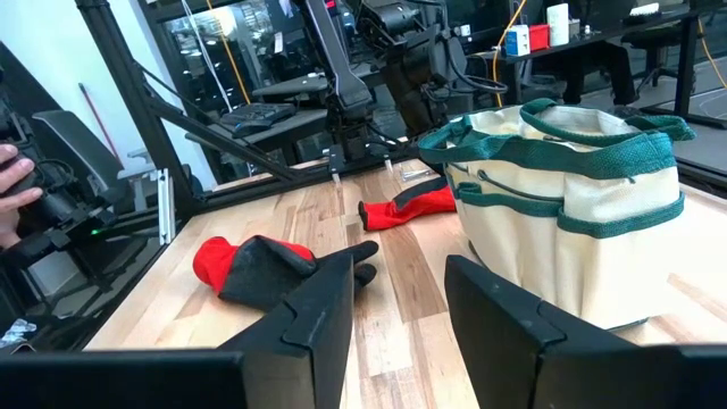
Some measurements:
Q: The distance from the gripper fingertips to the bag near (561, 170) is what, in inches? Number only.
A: 6.1
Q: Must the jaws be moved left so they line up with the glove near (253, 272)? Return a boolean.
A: True
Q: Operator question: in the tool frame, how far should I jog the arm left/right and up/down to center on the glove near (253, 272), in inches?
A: left by 5.7; down by 6.5
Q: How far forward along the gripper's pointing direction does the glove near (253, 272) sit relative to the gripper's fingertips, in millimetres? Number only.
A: 276
